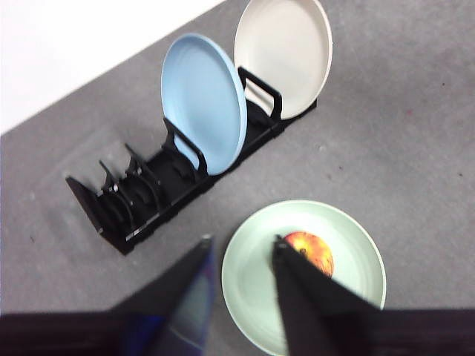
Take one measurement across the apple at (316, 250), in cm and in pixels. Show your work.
Physical size ≈ 6.1 cm
Opposite edges: (294, 232), (333, 264)
Size in pixels = √((333 − 294)² + (264 − 232)²) = 50 px
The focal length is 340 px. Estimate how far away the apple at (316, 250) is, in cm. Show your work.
Distance from the camera = focal length × physical size / size in pixels = 340 × 6.1 / 50 = 41.5 cm
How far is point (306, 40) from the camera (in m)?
0.518
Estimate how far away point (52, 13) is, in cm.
61.7
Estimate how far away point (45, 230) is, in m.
0.546
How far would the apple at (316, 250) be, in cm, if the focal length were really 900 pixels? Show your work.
Distance from the camera = focal length × physical size / size in pixels = 900 × 6.1 / 50 = 109.8 cm
